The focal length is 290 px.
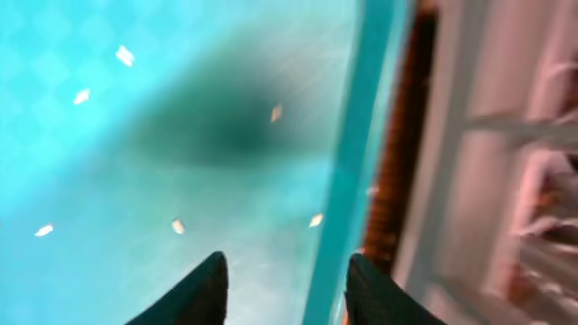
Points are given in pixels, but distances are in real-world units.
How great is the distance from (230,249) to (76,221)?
0.07 meters

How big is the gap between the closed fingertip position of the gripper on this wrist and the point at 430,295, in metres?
0.05

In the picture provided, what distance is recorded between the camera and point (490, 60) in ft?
0.29

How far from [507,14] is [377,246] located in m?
0.11

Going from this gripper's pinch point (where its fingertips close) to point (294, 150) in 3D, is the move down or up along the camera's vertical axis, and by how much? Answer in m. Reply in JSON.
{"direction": "up", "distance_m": 0.040}

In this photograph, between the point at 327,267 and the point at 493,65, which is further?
the point at 327,267

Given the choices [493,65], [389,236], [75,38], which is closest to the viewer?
[493,65]

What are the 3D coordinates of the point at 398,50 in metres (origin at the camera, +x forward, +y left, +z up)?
(0.125, -0.048, 0.048)

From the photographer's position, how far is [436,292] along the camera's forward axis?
0.09m

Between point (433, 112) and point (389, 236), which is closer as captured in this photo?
point (433, 112)

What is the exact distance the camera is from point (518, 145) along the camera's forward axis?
7.9 cm

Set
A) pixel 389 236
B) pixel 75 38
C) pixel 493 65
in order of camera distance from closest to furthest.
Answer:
pixel 493 65
pixel 75 38
pixel 389 236

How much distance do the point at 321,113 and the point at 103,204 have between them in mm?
110

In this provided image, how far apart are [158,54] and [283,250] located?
4.22 inches

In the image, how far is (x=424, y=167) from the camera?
0.352ft

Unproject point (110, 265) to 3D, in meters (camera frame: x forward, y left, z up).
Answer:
(0.140, 0.084, -0.050)

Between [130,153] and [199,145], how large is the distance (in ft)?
0.10

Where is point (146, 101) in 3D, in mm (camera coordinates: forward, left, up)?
(128, 61, 26)

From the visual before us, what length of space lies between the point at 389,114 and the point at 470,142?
5.1cm

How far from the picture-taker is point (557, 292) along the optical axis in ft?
0.44

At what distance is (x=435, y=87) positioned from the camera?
10.7 cm

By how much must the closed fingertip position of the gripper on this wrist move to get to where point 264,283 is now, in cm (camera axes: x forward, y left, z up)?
(5.4, 1.1, -2.7)

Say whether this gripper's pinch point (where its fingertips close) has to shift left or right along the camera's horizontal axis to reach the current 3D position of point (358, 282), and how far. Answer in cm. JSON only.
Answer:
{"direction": "right", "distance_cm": 2.0}

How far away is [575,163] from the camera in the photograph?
5.26 inches

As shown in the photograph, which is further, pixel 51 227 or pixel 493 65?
pixel 51 227

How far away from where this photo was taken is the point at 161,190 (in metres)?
0.14

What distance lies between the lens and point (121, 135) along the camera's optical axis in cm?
13.0
